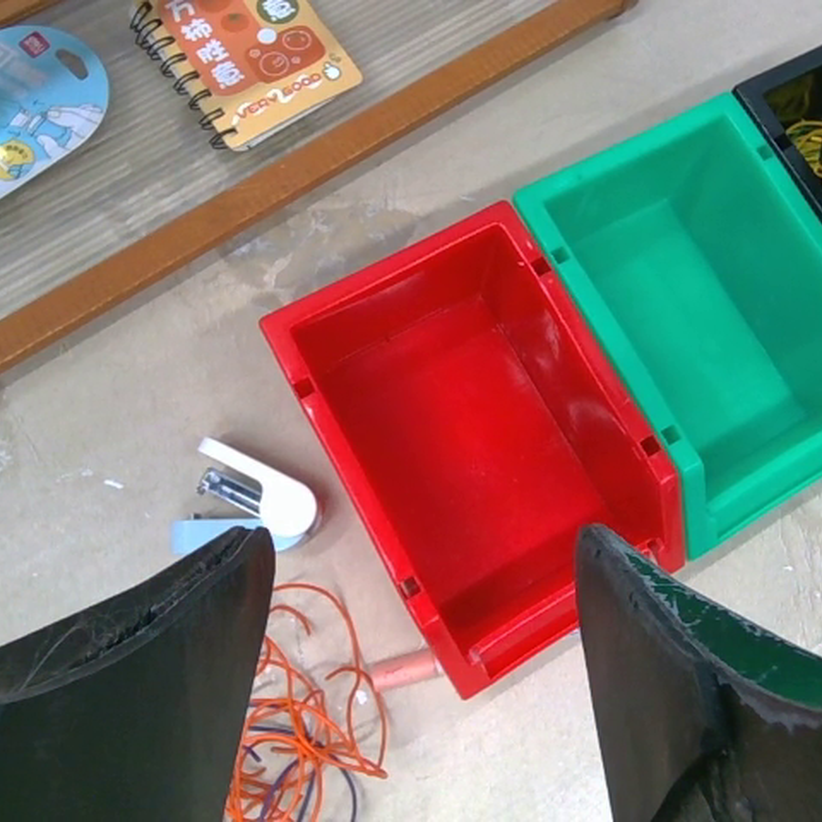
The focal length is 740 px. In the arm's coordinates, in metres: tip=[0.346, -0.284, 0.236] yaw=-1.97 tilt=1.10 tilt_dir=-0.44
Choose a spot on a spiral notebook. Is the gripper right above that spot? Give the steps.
Spiral notebook: pixel (254, 60)
Where the gripper would land: (411, 577)
Gap right in the picture ≈ -0.086 m
Gap up in the picture ≈ 0.261 m
Picture right, in the arm's axes = (cos(yaw), sin(yaw)) = (cos(-1.97), sin(-1.97)) = (-0.389, -0.921)
Picture up, in the arm's axes = (-sin(yaw), cos(yaw)) = (0.921, -0.389)
Move = gap right * picture right + gap up * picture up = -0.086 * (-0.389, -0.921) + 0.261 * (0.921, -0.389) = (0.274, -0.022) m
Goal = tip + move = (0.346, -0.284) + (0.274, -0.022) = (0.620, -0.306) m
Distance to move = sqrt(0.274^2 + (-0.022)^2) = 0.275 m
Lined up (within 0.02 m)? 0.275 >= 0.02, so no
